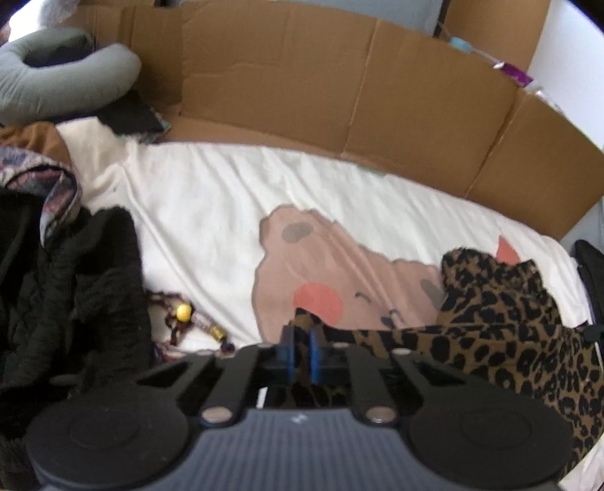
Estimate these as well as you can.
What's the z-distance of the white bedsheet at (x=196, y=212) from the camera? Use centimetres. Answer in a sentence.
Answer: The depth at the white bedsheet at (x=196, y=212) is 22.8 cm.
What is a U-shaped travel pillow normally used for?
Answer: It is normally used to support a person's neck and head while they rest or travel.
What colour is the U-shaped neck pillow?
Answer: The neck pillow is grey.
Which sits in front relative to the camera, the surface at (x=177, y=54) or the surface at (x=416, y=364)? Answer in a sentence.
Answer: Of the surface at (x=177, y=54) and the surface at (x=416, y=364), nearest the camera position is the surface at (x=416, y=364).
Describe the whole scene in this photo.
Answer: A gripper reaches over a white sheet printed with a brownish-pink cartoon animal, with leopard-print fabric on the right and a dark fuzzy garment on the left. A string of beads lies on the sheet, and a grey neck pillow sits at the upper left. Brown cardboard stands along the back.
